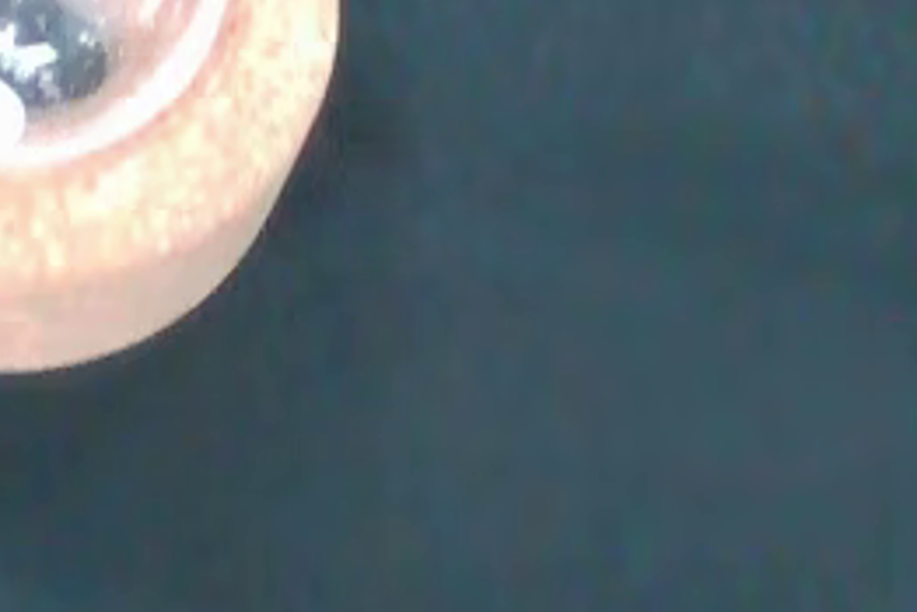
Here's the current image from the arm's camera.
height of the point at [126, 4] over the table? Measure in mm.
Measured up from the table, the point at [126, 4] is at 40 millimetres.

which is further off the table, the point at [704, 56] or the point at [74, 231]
The one that's higher is the point at [74, 231].

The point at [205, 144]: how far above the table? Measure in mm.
Measured up from the table, the point at [205, 144] is at 29 millimetres.

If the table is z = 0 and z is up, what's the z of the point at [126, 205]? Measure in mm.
Measured up from the table, the point at [126, 205] is at 28 millimetres.

